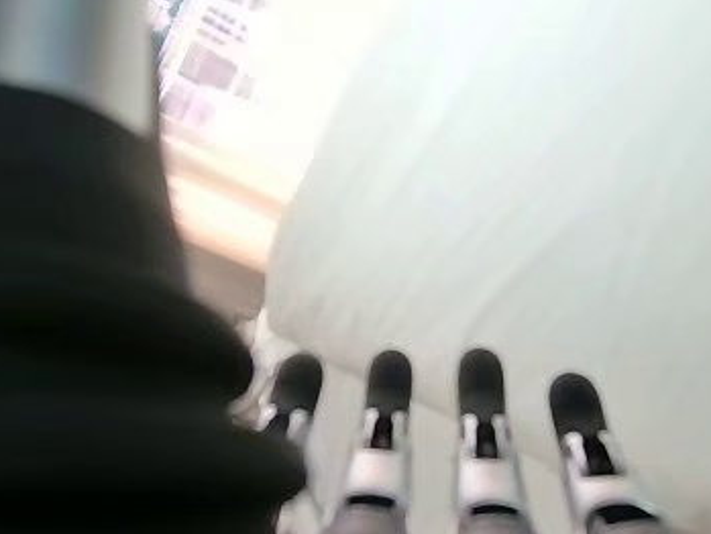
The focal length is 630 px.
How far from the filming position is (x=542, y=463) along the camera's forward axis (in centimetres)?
46.5

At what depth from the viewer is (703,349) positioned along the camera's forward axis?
0.36 meters

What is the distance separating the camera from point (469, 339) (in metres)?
0.54

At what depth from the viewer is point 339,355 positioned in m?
0.77

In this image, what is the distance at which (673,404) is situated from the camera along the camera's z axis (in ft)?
1.21

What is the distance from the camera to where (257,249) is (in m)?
2.89
